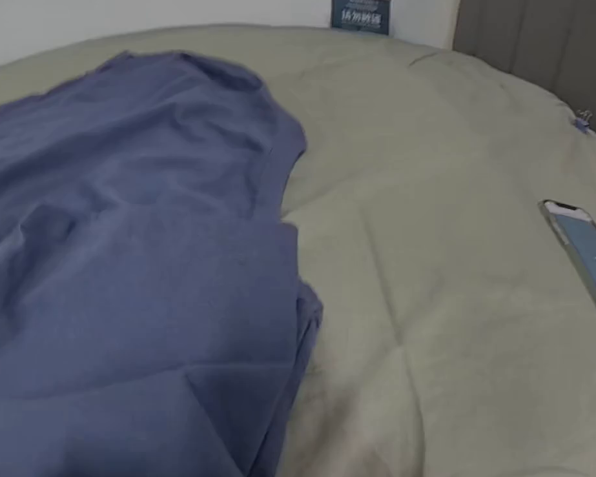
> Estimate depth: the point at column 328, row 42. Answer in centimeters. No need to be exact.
Approx. 71 centimeters
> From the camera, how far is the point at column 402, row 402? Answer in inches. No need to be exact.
Approx. 6 inches
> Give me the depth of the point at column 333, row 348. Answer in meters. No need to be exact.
Approx. 0.17 meters
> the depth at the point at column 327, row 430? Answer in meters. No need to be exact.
Approx. 0.13 meters
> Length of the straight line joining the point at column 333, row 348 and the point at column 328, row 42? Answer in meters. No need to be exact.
Approx. 0.71 meters
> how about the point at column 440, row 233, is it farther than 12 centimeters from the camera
Yes
